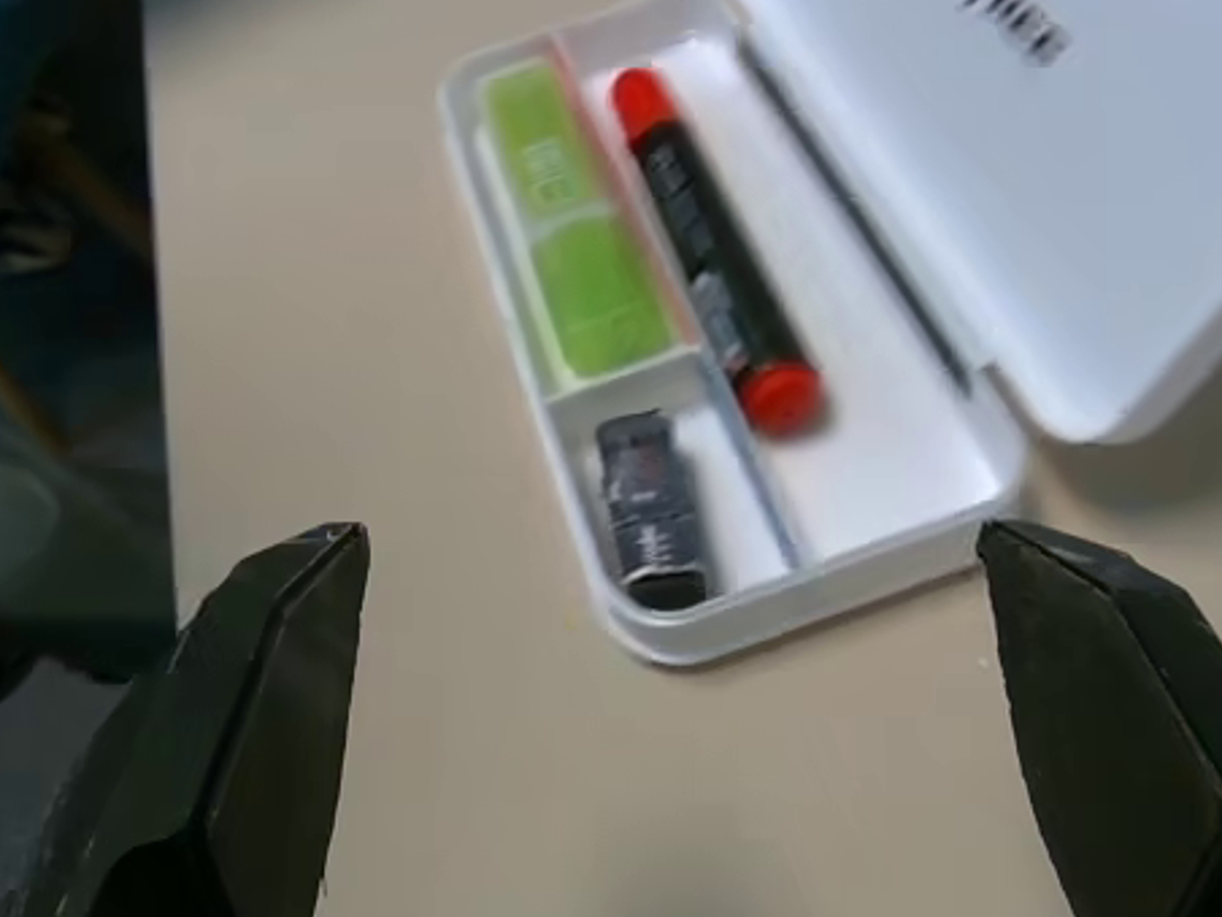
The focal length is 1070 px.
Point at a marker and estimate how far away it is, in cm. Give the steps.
Position in the image: (750, 336)
Opposite edges: (682, 266), (743, 236)
Apparent size = √((743 − 682)² + (266 − 236)²) = 68 px
Real size ≈ 1.5 cm
Distance from the camera = focal length × real size ÷ apparent size = 1070 × 1.5 ÷ 68 = 23.6 cm
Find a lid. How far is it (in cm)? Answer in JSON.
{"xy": [1104, 79], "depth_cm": 18.8}
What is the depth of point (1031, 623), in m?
0.11
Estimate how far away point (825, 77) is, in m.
0.27
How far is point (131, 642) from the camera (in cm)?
46.7
